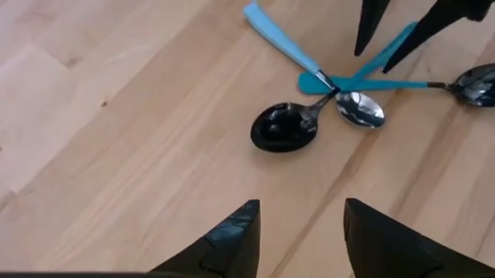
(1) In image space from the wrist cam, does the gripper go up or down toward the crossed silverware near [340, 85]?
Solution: Up
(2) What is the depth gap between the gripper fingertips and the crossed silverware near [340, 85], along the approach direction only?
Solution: Approx. 0.160 m
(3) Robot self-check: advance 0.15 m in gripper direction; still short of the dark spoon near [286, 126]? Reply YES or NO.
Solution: NO
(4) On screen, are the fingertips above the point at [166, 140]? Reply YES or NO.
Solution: NO
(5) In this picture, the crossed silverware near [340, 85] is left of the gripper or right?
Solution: Right
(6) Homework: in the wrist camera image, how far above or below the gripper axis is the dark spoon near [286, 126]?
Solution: Up by 0.007 m
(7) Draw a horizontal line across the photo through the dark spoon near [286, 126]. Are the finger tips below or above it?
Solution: Below
